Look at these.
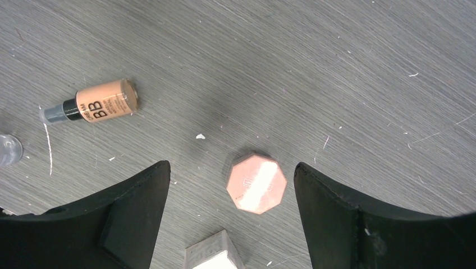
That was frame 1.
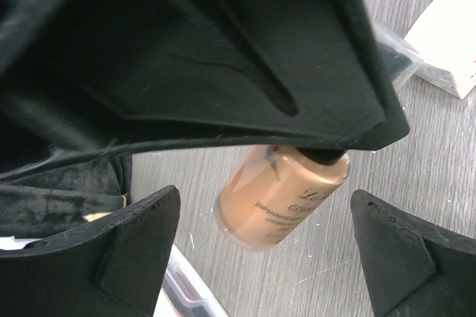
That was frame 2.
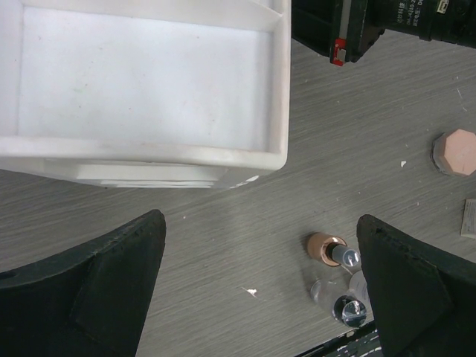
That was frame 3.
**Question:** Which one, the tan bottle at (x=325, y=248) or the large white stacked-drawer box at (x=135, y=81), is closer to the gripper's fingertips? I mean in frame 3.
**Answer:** The large white stacked-drawer box.

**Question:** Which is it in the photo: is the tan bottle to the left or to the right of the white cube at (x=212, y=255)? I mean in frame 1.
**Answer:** Left.

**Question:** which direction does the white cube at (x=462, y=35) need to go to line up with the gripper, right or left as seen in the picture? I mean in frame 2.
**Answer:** Left.

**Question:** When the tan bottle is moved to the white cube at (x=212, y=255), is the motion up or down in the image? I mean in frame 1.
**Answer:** Down.

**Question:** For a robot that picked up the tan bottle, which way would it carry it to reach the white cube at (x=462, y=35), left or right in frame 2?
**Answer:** Right.

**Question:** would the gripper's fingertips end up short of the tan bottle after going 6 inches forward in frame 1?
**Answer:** No.

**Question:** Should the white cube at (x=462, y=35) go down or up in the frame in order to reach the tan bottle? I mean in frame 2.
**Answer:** Down.

